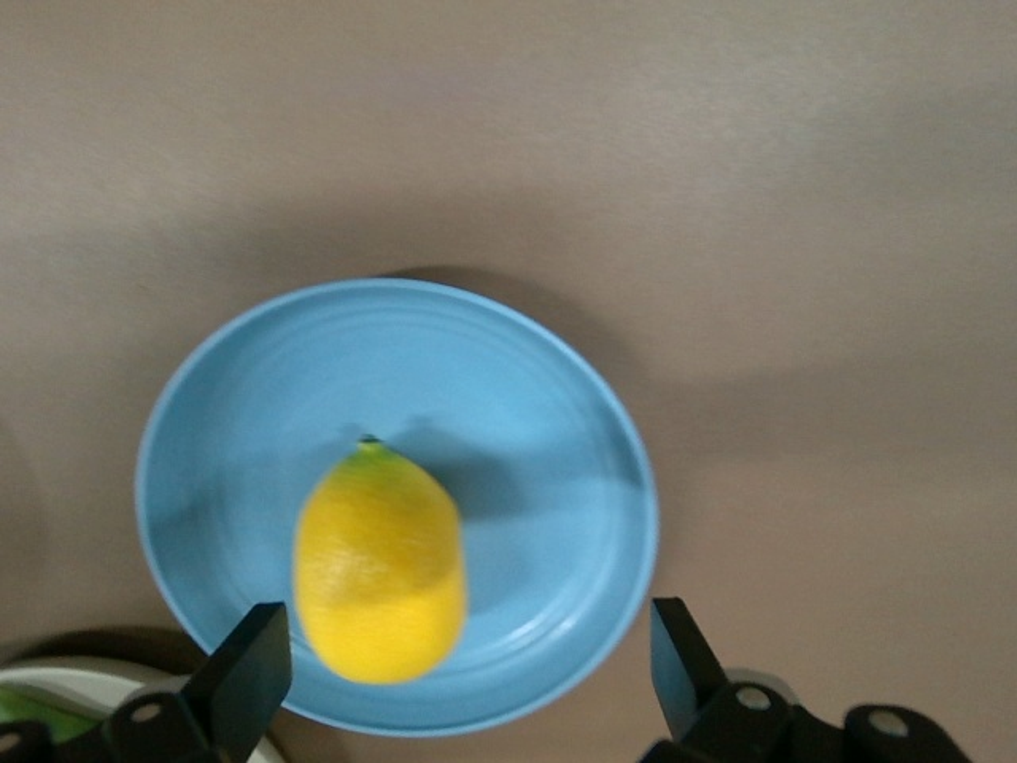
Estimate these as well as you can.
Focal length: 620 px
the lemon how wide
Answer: around 0.058 meters
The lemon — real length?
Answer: around 0.083 meters
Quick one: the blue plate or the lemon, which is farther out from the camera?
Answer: the blue plate
